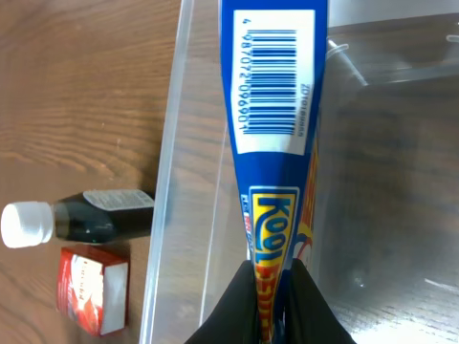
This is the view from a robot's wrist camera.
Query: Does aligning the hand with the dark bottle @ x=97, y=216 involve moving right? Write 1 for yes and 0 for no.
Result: 0
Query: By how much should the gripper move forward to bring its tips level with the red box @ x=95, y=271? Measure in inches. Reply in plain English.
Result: In the pointing direction, the distance still to close between the jaws and the red box @ x=95, y=271 is 6.0in.
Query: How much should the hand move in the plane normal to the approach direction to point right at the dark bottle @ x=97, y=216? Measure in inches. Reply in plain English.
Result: To line the gripper up with the dark bottle @ x=97, y=216 in its own frame, it should move 5.1in left and 2.2in down.
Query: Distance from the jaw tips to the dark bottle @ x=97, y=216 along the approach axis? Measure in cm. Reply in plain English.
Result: Projected onto the approach axis, the distance from the fingertips to the dark bottle @ x=97, y=216 comes to 12.2cm.
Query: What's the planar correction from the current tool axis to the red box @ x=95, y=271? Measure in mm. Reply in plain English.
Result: To center the red box @ x=95, y=271 on the tool axis, the gripper moves 167mm left and 136mm down.
